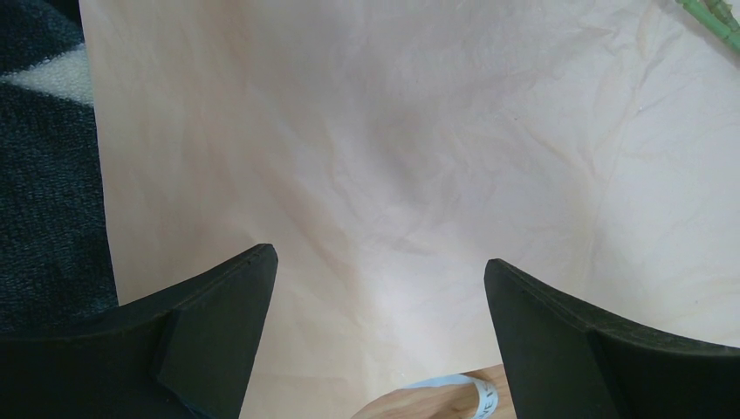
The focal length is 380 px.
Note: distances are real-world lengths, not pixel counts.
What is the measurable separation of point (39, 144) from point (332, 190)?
129 millimetres

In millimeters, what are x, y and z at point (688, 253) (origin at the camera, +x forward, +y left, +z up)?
(233, -195, -25)

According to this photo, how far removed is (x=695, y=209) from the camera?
0.22m

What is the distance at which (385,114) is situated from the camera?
21.5 cm

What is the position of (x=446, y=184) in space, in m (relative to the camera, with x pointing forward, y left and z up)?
(0.231, -0.043, 0.018)

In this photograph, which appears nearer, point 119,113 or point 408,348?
point 119,113

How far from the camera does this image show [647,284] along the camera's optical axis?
0.25 metres

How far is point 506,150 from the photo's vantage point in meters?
0.22

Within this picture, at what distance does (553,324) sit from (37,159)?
15.9 cm

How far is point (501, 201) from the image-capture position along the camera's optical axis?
232mm

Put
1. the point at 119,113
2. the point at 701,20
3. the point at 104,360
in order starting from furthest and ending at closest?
the point at 701,20
the point at 119,113
the point at 104,360

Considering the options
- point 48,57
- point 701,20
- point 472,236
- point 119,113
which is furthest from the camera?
point 472,236

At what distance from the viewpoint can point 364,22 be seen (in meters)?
0.19

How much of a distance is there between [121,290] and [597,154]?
24.3 centimetres

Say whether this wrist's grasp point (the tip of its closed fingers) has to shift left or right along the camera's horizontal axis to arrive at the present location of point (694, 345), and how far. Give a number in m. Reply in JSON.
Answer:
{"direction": "right", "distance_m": 0.056}

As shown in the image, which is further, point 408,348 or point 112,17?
point 408,348

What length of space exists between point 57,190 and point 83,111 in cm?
2.8

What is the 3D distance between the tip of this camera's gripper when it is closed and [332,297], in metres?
0.09

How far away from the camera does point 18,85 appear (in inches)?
4.48

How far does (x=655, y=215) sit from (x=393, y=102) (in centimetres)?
17.1

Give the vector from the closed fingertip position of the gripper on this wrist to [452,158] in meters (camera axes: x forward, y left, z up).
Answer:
(0.073, -0.045, 0.051)

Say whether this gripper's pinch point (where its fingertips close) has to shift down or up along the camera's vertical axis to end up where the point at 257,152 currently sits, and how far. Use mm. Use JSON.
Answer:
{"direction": "up", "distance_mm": 50}

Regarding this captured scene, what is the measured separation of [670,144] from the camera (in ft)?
0.67

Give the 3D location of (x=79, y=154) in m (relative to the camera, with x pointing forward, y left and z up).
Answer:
(0.127, 0.101, 0.020)

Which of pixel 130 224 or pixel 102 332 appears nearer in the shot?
pixel 102 332

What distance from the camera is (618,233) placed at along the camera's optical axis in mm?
233

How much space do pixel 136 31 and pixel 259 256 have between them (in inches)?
3.88
